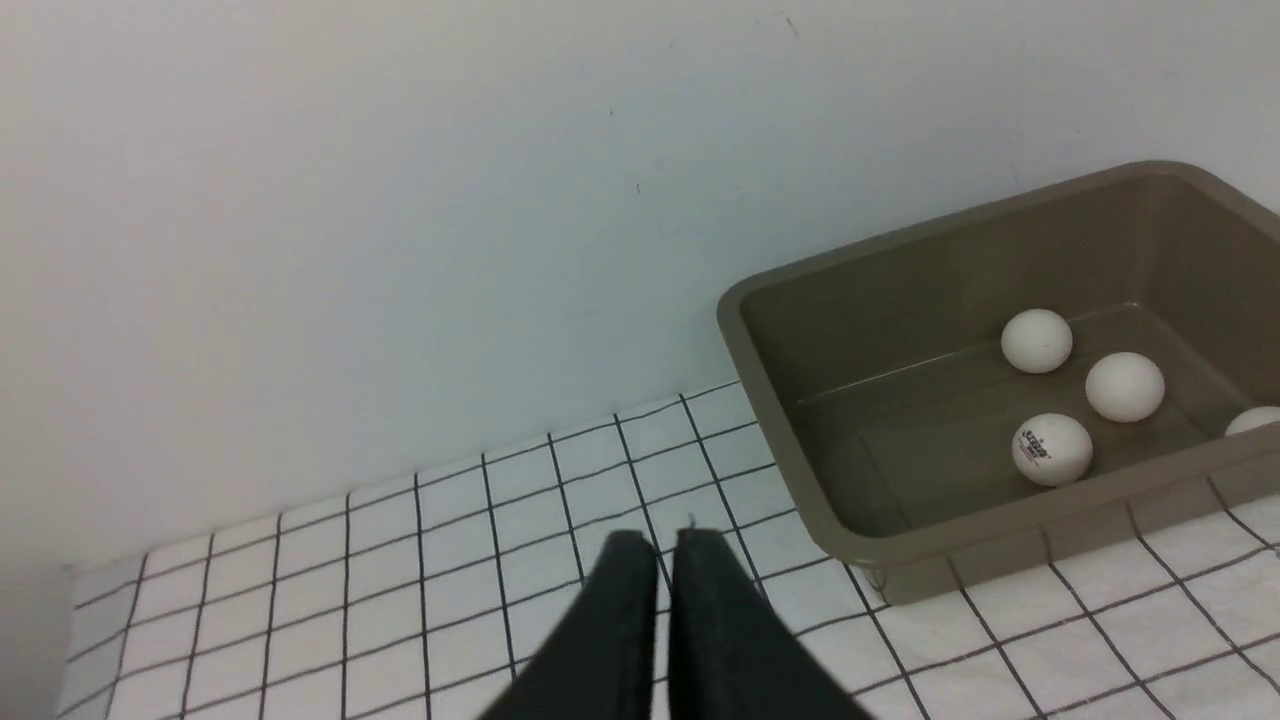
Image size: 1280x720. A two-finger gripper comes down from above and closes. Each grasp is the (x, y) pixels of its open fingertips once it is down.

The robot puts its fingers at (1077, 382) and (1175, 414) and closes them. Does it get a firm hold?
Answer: Yes

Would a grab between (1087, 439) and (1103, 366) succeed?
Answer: Yes

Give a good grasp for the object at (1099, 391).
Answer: [[1048, 393], [1196, 423]]

